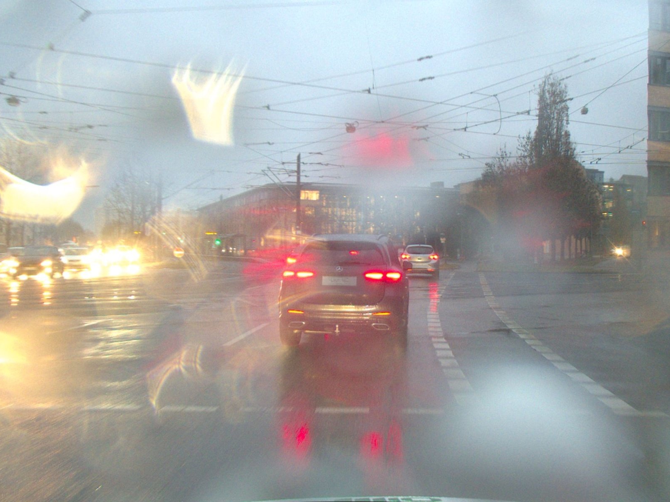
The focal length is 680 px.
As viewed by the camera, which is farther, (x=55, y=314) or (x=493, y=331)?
(x=55, y=314)

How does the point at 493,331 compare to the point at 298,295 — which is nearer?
the point at 298,295

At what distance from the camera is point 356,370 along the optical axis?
28.5ft

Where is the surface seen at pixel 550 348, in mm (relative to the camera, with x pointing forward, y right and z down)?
(10041, 3223, 1391)

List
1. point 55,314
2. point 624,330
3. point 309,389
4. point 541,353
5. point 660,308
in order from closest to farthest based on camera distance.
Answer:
point 309,389 < point 541,353 < point 624,330 < point 55,314 < point 660,308

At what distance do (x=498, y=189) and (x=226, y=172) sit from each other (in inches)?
755

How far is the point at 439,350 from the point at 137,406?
403 centimetres

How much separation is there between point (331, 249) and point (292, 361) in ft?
4.81

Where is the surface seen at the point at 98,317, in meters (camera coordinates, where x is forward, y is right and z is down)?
(13.32, -4.61, 1.24)

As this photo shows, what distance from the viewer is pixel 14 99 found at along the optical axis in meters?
29.8

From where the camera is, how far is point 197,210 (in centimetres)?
4512

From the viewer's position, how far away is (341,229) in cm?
888

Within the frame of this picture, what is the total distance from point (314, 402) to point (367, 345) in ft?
3.18

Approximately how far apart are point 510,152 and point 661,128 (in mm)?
11101

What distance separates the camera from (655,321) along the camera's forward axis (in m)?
13.6

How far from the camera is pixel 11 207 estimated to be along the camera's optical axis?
2341 inches

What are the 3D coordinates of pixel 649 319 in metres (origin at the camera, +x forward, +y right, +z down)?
(13.71, 6.45, 1.34)

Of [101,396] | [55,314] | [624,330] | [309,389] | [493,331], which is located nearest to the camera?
[101,396]

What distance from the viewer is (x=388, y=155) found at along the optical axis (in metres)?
8.77

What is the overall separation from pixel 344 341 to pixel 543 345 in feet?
10.4

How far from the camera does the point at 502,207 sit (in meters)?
45.2

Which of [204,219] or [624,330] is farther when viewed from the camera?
[204,219]

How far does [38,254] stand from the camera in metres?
30.6
